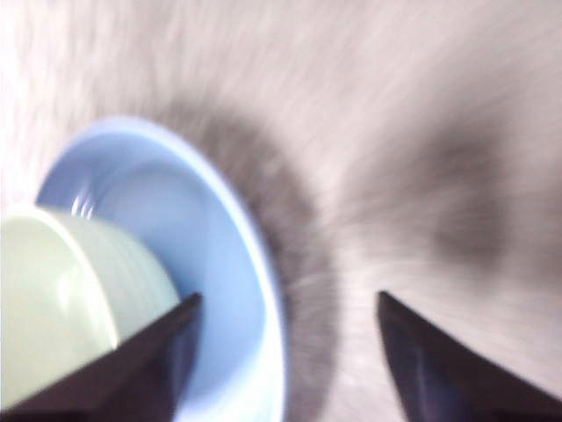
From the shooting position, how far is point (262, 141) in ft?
0.571

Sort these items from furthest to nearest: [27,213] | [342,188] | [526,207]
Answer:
[27,213], [342,188], [526,207]

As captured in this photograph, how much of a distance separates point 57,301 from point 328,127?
183 millimetres

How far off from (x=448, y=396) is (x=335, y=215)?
0.290ft

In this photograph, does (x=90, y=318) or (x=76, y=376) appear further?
(x=90, y=318)

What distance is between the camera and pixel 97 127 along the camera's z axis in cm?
20.8

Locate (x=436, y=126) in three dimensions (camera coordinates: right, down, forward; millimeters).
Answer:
(50, -28, 133)

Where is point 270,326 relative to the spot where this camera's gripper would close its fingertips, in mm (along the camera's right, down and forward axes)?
(-9, 22, 51)

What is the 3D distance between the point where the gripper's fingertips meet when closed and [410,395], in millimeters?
42

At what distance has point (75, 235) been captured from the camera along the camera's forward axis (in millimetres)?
159

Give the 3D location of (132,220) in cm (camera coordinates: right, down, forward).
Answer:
(-8.9, 0.6, 22.6)

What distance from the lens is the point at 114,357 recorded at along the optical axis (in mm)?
84

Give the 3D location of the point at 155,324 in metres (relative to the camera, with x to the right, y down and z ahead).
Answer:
(-0.033, 0.029, 0.100)

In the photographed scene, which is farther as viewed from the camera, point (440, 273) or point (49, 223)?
point (49, 223)

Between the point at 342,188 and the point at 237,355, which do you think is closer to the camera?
the point at 342,188

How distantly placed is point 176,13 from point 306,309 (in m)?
0.155

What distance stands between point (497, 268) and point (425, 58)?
2.87 inches

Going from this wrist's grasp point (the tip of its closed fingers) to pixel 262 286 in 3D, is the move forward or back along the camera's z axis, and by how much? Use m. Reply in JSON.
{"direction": "forward", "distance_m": 0.047}

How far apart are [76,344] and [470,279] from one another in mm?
212

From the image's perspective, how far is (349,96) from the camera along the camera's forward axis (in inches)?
5.89

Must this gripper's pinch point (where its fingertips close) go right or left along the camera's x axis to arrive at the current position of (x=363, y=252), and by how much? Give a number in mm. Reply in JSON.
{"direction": "right", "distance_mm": 28}

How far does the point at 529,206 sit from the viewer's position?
12.1cm

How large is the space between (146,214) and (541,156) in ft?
0.605

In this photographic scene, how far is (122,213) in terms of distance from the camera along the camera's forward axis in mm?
230

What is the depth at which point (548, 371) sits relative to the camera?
12.3 cm

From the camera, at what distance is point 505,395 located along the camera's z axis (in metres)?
0.070

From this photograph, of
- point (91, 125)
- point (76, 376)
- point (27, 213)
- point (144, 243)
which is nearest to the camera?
point (76, 376)
